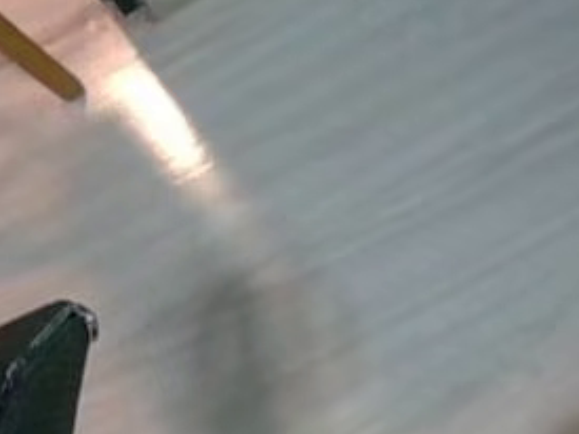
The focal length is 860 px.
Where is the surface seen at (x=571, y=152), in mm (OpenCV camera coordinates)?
(214, -49, 654)

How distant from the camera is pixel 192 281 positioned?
2.188 feet

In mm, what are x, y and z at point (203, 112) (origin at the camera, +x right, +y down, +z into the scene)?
(-74, -89, 741)

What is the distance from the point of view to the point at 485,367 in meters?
0.593

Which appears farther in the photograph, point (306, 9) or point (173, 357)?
point (306, 9)

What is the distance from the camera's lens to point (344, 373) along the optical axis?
24.05 inches

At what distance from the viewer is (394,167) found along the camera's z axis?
67.8 cm

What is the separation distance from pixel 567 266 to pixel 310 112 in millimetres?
242

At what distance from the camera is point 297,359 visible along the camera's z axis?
0.622 m

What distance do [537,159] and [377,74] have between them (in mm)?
153

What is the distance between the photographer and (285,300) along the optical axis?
64.5 cm

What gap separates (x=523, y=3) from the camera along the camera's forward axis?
73.4 centimetres

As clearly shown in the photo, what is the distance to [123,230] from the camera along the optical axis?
0.702 meters

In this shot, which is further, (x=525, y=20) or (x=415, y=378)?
(x=525, y=20)

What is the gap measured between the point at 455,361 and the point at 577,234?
5.10 inches

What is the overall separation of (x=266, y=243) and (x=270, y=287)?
38 mm

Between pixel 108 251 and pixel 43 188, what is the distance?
0.311ft

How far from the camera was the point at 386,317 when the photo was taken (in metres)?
0.624

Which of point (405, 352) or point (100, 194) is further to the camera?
point (100, 194)

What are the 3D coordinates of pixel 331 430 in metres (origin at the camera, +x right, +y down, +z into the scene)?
(0.029, 0.148, 0.595)

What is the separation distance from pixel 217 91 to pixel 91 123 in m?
0.115
